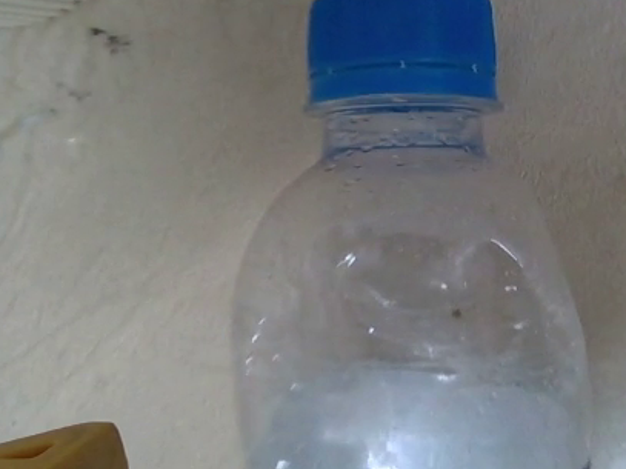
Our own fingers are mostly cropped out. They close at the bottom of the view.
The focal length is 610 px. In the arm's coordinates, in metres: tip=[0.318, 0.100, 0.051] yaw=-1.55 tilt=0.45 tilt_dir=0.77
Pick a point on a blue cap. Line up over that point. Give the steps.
Blue cap: at (400, 39)
Going straight down, the gripper lands at: (400, 453)
Offset right in the picture ≈ -0.001 m
Offset up in the picture ≈ 0.062 m
Picture right, in the arm's axes = (cos(yaw), sin(yaw)) = (cos(-1.55), sin(-1.55)) = (0.021, -1.000)
Picture up, in the arm's axes = (-sin(yaw), cos(yaw)) = (1.000, 0.021)
Move = offset right * picture right + offset up * picture up = -0.001 * (0.021, -1.000) + 0.062 * (1.000, 0.021) = (0.062, 0.002) m
Goal = tip + move = (0.318, 0.100) + (0.062, 0.002) = (0.380, 0.102) m
Length of the move = sqrt(0.062^2 + 0.002^2) = 0.062 m
Lined up already (within 0.02 m)? 0.062 >= 0.02, so no
